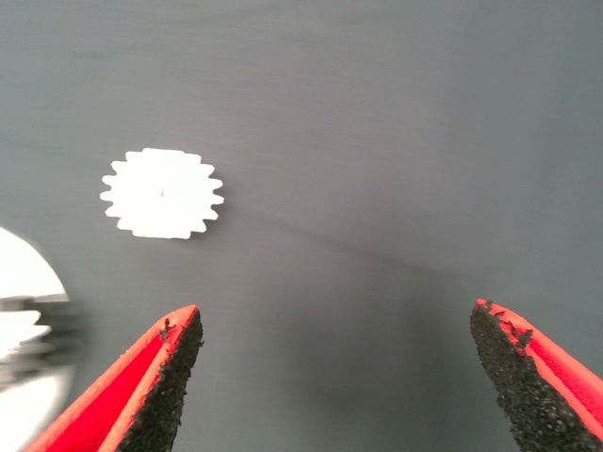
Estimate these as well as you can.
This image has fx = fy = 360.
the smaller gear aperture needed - 5.9 cm
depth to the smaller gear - 18.1 cm
